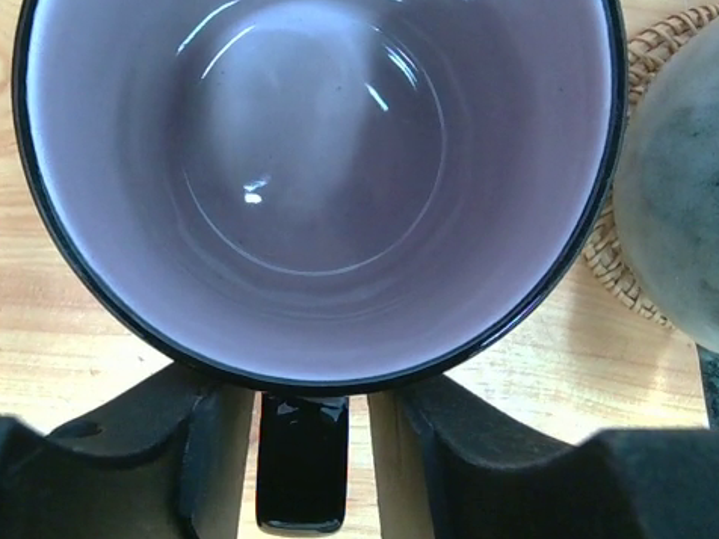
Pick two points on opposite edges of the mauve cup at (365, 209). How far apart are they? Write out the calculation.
Real size ≈ 8.0 cm
Edges: (41, 209), (597, 209)
Apparent size = 597 − 41 = 556 px
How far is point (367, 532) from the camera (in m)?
0.189
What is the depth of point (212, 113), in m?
0.139
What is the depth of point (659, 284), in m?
0.140
